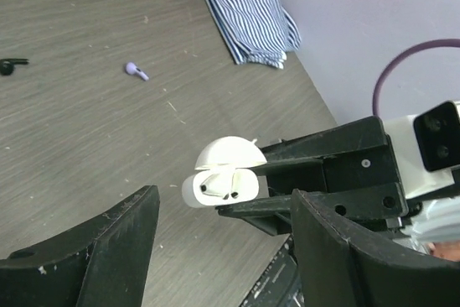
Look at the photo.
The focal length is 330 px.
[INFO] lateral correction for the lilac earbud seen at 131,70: Left
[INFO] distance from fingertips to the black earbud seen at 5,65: 304 millimeters
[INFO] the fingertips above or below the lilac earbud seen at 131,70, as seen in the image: Below
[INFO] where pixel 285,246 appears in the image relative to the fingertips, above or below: Below
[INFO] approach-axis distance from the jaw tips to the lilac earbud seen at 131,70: 271 millimeters
